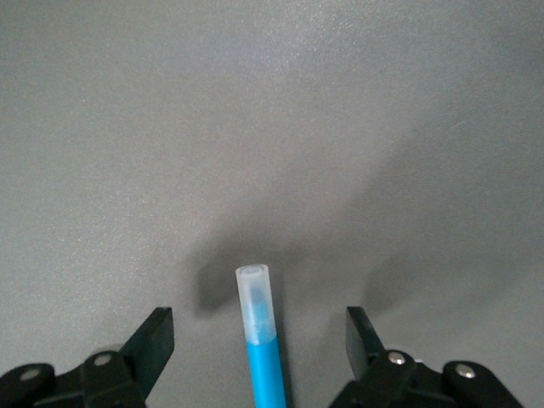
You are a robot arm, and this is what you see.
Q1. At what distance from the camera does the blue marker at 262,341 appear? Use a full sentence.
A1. In this image, the depth of the blue marker at 262,341 is roughly 15.4 cm.

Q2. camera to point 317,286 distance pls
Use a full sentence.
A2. The z-distance from the camera to point 317,286 is 16.0 cm.

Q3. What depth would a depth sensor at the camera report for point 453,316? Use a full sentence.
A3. Point 453,316 sits 16.2 cm from the camera.

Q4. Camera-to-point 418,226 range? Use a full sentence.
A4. From the viewpoint of this photo, point 418,226 is 15.6 cm away.

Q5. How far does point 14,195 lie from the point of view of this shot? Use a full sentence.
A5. From the lens, point 14,195 is about 15.6 cm away.

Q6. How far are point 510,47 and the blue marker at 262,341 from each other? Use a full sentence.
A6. As the crow flies, point 510,47 to the blue marker at 262,341 is 17.3 cm.

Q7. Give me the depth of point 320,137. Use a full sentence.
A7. Along the camera's viewing axis, point 320,137 is 15.0 cm out.

